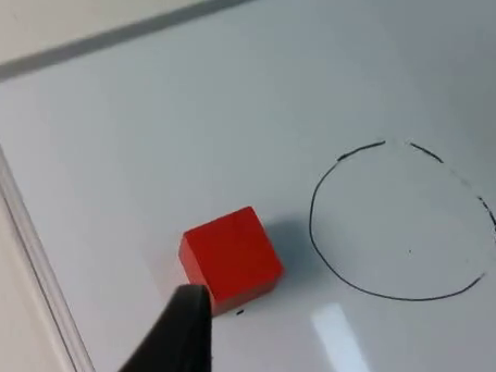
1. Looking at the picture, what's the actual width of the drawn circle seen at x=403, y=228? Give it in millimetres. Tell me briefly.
The drawn circle seen at x=403, y=228: about 129 millimetres.
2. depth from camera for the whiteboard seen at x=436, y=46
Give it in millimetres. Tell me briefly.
It's roughly 579 millimetres from the lens.
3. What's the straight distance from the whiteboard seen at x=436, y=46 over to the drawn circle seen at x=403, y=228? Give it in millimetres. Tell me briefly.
Close to 179 millimetres.
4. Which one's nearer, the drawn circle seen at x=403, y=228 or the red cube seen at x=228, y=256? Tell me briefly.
The red cube.
